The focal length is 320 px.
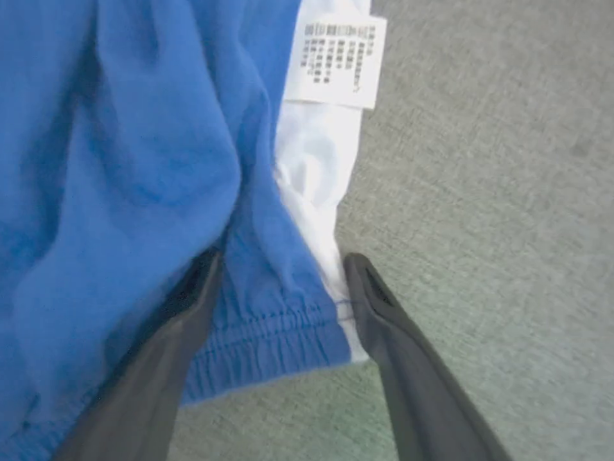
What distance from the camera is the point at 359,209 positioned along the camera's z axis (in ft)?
0.34

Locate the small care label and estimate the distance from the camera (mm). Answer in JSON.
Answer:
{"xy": [338, 61], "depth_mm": 102}

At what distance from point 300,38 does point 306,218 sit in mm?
56

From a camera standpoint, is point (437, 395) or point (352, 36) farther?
point (352, 36)

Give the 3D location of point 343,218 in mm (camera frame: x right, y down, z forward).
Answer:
(12, -4, 103)

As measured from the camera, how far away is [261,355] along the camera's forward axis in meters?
0.10

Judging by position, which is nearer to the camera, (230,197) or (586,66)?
(230,197)

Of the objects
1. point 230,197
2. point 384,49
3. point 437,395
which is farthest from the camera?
point 384,49

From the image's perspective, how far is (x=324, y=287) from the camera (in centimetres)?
9.9

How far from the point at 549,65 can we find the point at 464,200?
0.06m

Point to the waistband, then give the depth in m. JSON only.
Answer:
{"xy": [271, 340], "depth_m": 0.096}

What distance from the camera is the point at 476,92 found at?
0.366ft

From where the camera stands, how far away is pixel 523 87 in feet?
0.37

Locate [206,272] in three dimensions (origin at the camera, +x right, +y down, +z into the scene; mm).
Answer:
(-29, 12, 90)

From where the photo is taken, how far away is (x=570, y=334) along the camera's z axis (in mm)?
108

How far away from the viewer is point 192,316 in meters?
0.08

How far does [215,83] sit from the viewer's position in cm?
8.9

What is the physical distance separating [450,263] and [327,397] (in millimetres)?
57

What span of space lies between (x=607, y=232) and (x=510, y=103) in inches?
2.07
